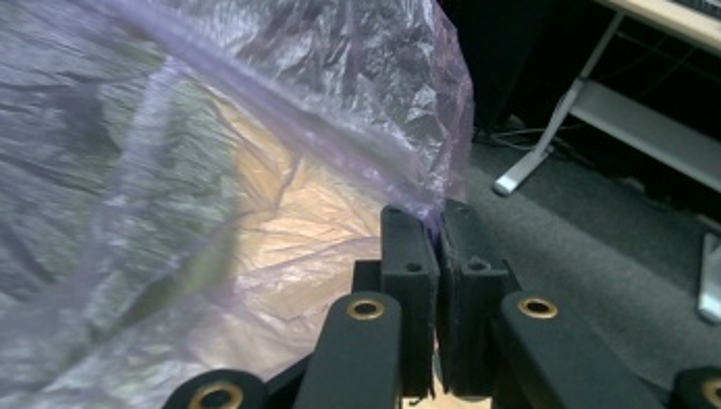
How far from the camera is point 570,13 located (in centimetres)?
145.4

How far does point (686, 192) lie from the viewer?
1.746m

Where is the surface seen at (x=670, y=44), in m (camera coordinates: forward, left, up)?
(1.516, -1.092, 0.565)

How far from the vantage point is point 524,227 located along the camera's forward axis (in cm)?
151.5

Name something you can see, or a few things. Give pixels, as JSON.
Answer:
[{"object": "bag", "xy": [154, 138]}]

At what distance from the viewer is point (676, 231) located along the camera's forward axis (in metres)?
1.685

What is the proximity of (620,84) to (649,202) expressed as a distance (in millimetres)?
514

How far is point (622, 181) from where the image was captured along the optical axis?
6.087 feet

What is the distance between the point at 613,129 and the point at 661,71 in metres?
0.263

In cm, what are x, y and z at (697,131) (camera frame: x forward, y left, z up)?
(155.9, -122.3, 26.4)

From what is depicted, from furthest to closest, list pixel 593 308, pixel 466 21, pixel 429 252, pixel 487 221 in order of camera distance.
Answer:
pixel 466 21 > pixel 487 221 > pixel 593 308 > pixel 429 252

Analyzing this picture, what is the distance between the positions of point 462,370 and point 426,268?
0.019 metres

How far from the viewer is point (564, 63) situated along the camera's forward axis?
1.652m

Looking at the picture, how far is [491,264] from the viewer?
0.078 metres

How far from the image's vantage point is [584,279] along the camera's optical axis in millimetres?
1391

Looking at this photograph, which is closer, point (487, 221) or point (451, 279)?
point (451, 279)

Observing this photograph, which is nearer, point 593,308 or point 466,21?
point 593,308

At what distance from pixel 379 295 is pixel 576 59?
1.824m
